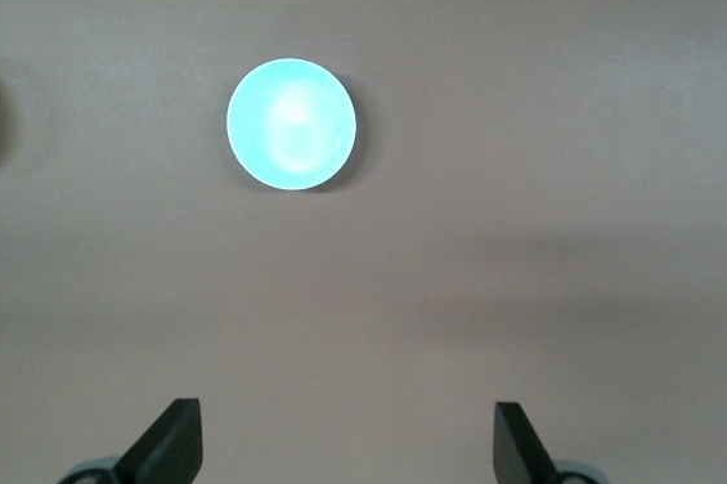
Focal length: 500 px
Query: In the gripper's frame, what's the up/down move from the current aim to the blue bowl located at <290, 122>?
[1] 12.9 cm up [2] 12.9 cm down
Result: [1] 12.9 cm up
Query: Would the gripper have to move left or right to meet the blue bowl located at <290, 122>?
[1] left [2] right
Result: [1] left
Query: Going 80 cm along the direction the fingers point: short of the blue bowl located at <290, 122> still?
[1] No [2] Yes
Result: [1] No
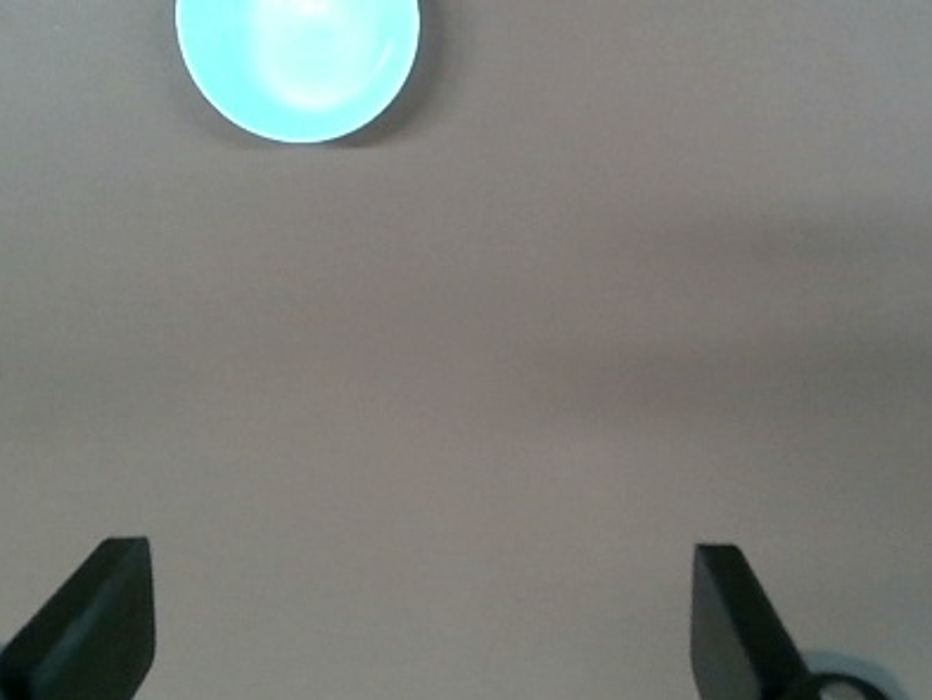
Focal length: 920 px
Query: In the gripper's frame, what's the up/down move from the current aim to the blue bowl located at <297, 20>?
[1] 13.4 cm up [2] 13.4 cm down
Result: [1] 13.4 cm up
Query: Would the gripper have to move left or right to meet the blue bowl located at <297, 20>?
[1] left [2] right
Result: [1] left
Query: Going 50 cm along the direction the fingers point: short of the blue bowl located at <297, 20> still?
[1] No [2] Yes
Result: [1] No
